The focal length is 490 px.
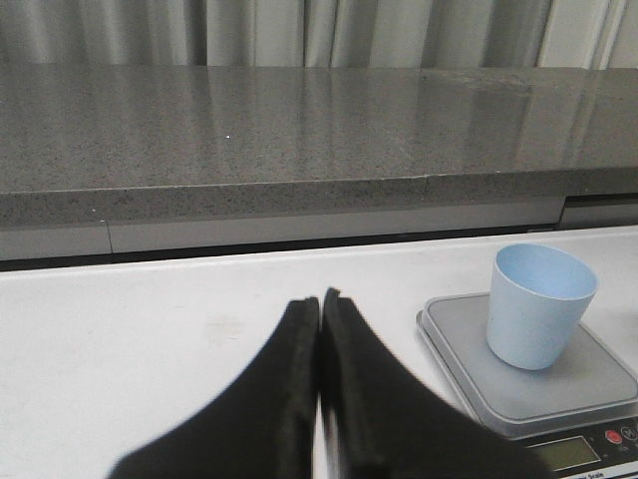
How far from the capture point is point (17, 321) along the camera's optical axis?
0.476 meters

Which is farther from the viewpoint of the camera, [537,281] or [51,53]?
[51,53]

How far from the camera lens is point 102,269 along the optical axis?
1.823ft

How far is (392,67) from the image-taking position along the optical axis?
3.885 feet

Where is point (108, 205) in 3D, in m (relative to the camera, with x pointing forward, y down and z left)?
(0.530, -0.013, 0.228)

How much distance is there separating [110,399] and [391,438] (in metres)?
0.403

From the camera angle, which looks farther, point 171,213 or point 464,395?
point 171,213

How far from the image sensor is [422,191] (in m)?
0.599

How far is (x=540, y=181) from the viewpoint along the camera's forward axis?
2.061 ft

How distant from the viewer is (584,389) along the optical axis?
15.15 inches

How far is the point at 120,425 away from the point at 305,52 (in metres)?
0.910

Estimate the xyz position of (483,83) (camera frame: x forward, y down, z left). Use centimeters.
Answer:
(104.0, -28.3, -34.7)

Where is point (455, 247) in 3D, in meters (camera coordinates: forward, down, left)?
(0.632, 0.040, -0.174)

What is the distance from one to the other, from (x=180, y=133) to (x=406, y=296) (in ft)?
1.260

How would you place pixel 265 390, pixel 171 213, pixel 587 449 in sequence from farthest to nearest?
pixel 171 213, pixel 587 449, pixel 265 390

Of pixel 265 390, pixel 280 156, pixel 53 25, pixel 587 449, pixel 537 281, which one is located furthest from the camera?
pixel 53 25

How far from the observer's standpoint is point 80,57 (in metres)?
1.049

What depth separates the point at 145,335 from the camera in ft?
1.535

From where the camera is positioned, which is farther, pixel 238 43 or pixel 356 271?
pixel 238 43

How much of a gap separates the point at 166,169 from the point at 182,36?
568 millimetres

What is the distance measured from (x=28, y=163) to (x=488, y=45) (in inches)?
41.15

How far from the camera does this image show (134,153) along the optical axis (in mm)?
612

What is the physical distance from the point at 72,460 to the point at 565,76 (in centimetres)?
119.5
